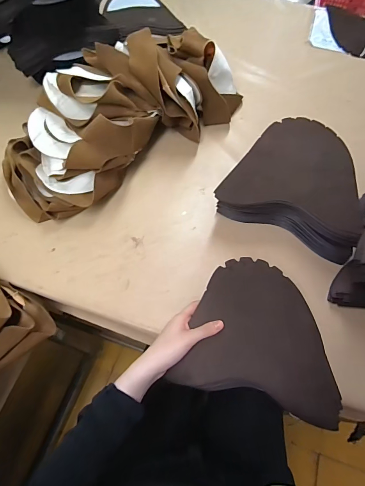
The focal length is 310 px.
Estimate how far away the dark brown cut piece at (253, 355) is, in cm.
48.4
